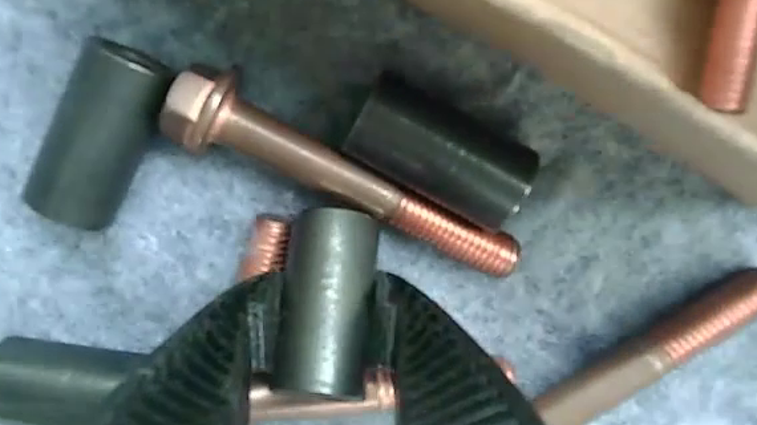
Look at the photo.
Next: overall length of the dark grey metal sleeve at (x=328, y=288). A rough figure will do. 33 mm.
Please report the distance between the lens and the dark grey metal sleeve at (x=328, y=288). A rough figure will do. 109 mm.
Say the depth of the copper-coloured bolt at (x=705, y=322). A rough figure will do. 121 mm.
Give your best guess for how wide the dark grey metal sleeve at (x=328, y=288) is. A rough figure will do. 17 mm.
